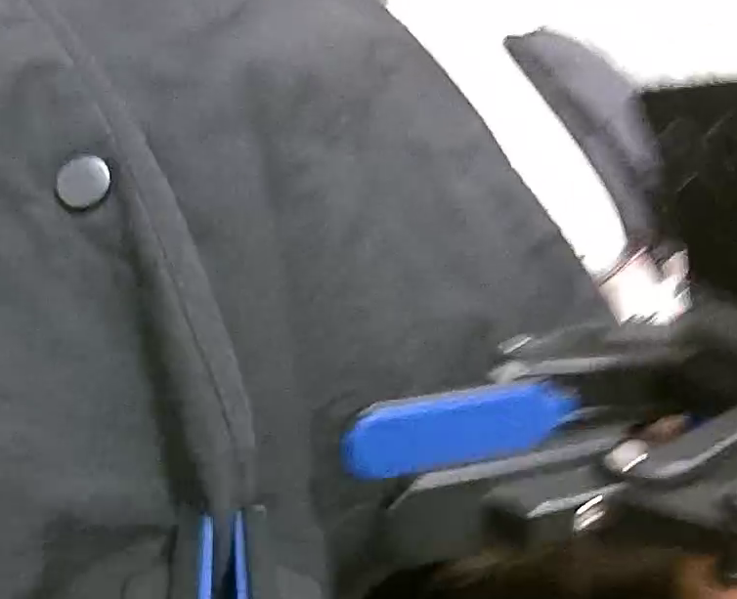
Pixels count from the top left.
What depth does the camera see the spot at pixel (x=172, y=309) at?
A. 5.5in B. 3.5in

A

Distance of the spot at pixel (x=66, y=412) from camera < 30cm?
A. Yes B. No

A

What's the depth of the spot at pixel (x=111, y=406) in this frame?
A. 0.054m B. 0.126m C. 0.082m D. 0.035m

B

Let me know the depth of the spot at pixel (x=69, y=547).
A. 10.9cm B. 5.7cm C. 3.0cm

A

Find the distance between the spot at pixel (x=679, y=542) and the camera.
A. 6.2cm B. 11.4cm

B

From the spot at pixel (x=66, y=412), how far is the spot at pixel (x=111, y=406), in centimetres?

1.1cm

